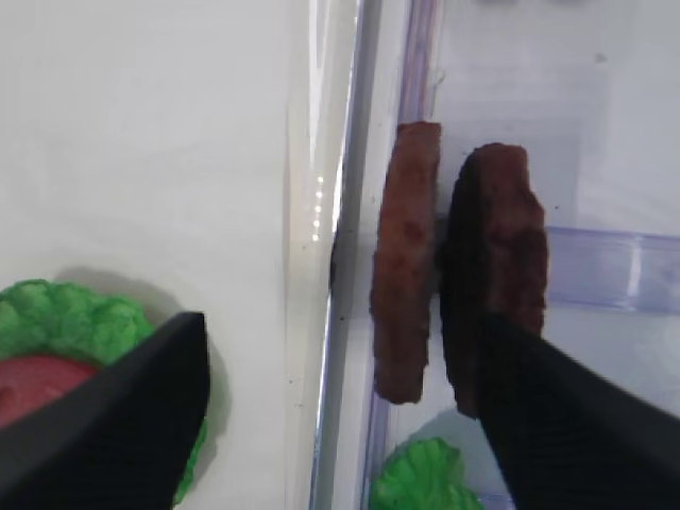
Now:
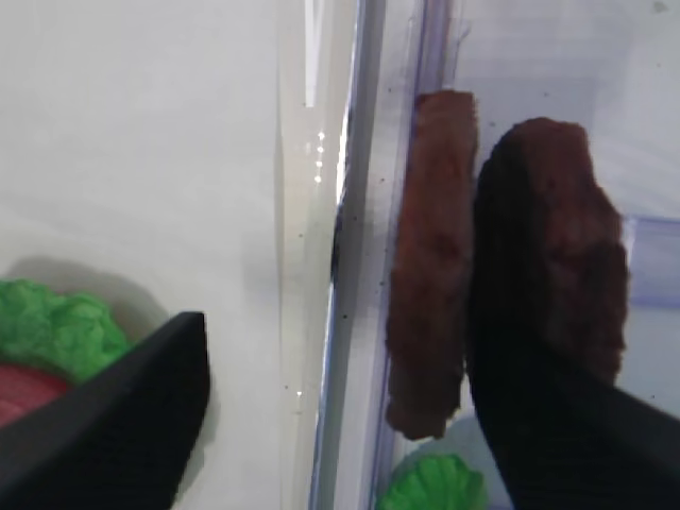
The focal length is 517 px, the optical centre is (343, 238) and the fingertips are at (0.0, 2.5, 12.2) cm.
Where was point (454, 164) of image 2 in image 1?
[420, 172]
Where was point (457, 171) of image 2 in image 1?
[423, 177]
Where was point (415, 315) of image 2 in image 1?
[390, 283]
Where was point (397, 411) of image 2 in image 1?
[383, 372]
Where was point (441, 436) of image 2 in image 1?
[418, 400]
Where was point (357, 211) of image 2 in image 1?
[352, 226]
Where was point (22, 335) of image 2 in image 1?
[66, 331]
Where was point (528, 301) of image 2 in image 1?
[478, 278]
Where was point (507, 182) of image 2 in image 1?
[468, 193]
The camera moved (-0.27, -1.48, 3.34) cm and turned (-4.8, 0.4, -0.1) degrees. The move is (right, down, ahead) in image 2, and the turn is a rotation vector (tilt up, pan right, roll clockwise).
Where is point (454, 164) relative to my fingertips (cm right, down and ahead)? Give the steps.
Match in image 1: (420, 172)
Lens distortion: small
With the camera's turn undone = (420, 172) rotated by (4.8, -0.4, 0.1) degrees = (418, 128)
Shift in x = 418 − 454 = -36 px
Pixels from centre = 418 − 343 = 75 px
Depth = (focal length × move right − pixels from centre × move ahead) ÷ shift = (517 × (-0.27) − 75 × 3.34) ÷ (-36) = (-139.59 − 250.5) ÷ (-36) = -390.09 ÷ (-36) = 10.8 cm
Right of the camera = (x − centre x) × depth ÷ focal length = (454 − 343) × 10.8 ÷ 517 = 2.3 cm
Down from the camera = (y − centre y) × depth ÷ focal length = (164 − 238) × 10.8 ÷ 517 = -1.5 cm
Offset = (right, down, depth) − fingertips = (2.3, -1.5, 10.8) − (0.0, 2.5, 12.2) = (2.3, -4.0, -1.4) cm
Would closing now pinch that exact spot? no
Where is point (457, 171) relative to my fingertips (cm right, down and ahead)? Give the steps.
Match in image 1: (423, 177)
Lens distortion: small
With the camera's turn undone = (423, 177) rotated by (4.8, -0.4, 0.1) degrees = (421, 133)
Shift in y = 133 − 171 = -38 px
Pixels from centre = 133 − 238 = -105 px
Depth = (focal length × move down − pixels from centre × move ahead) ÷ shift = (517 × (-1.48) − (-105) × 3.34) ÷ (-38) = (-765.16 − (-350.7)) ÷ (-38) = -414.46 ÷ (-38) = 10.9 cm
Right of the camera = (x − centre x) × depth ÷ focal length = (457 − 343) × 10.9 ÷ 517 = 2.4 cm
Down from the camera = (y − centre y) × depth ÷ focal length = (171 − 238) × 10.9 ÷ 517 = -1.4 cm
Offset = (right, down, depth) − fingertips = (2.4, -1.4, 10.9) − (0.0, 2.5, 12.2) = (2.4, -3.9, -1.3) cm
Would closing now pinch that exact spot? no
